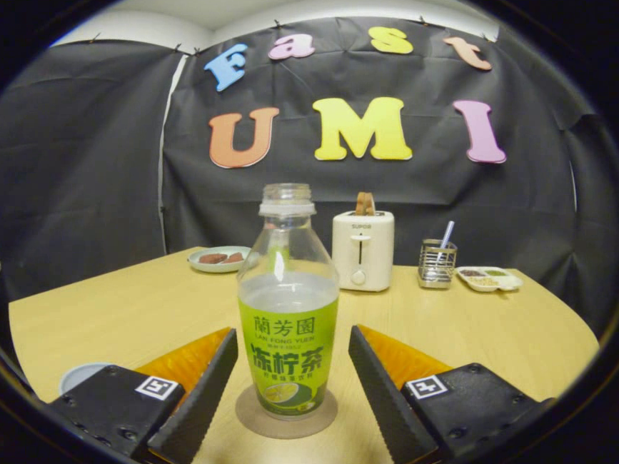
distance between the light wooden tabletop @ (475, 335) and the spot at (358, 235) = 30.5 cm
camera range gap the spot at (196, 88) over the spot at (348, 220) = 42.6 cm
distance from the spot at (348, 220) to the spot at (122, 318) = 48.1 cm
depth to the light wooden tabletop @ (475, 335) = 24.2 cm
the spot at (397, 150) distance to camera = 65.8 cm
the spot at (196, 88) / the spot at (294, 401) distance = 140.1 cm
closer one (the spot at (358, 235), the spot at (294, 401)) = the spot at (294, 401)
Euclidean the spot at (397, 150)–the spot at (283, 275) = 69.3 cm
